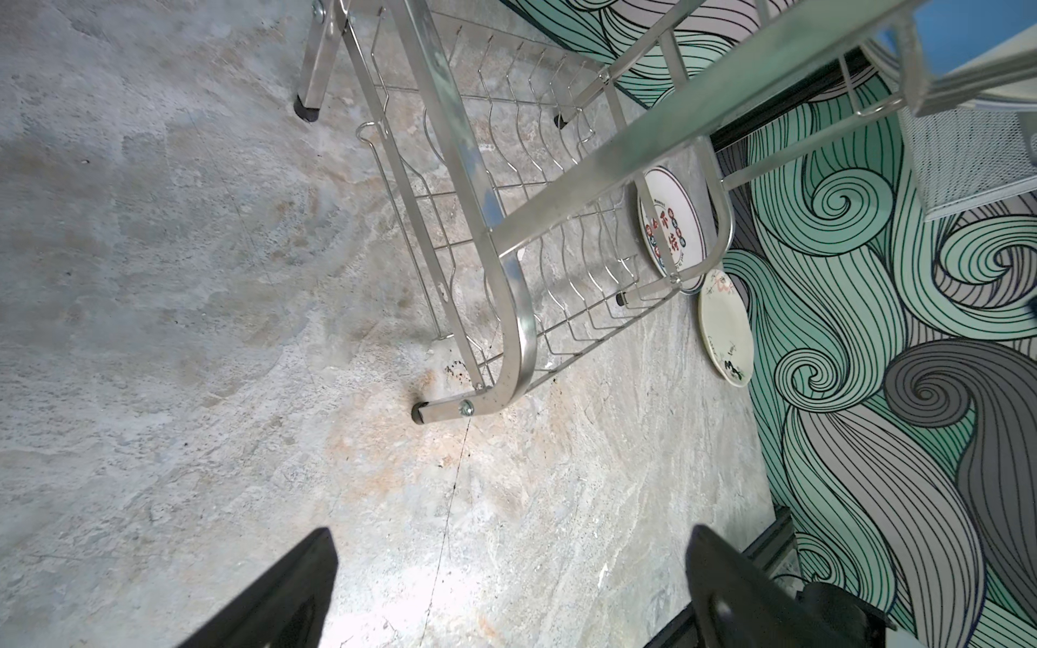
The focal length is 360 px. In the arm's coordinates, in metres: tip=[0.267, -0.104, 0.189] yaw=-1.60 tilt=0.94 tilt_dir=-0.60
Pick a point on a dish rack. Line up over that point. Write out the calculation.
Dish rack: at (513, 158)
Going straight down, the gripper lands at: (337, 488)
Offset right in the image ≈ 0.142 m
Offset up in the image ≈ 0.308 m
Image right, in the arm's axes = (cos(yaw), sin(yaw)) = (cos(-1.60), sin(-1.60)) = (-0.029, -1.000)
Image up, in the arm's axes = (-sin(yaw), cos(yaw)) = (1.000, -0.029)
Move = offset right * image right + offset up * image up = 0.142 * (-0.029, -1.000) + 0.308 * (1.000, -0.029) = (0.304, -0.151) m
Target = tip + move = (0.267, -0.104) + (0.304, -0.151) = (0.571, -0.255) m
Distance to move = sqrt(0.304^2 + (-0.151)^2) = 0.339 m
Lined up already (within 0.02 m)? 0.339 >= 0.02, so no
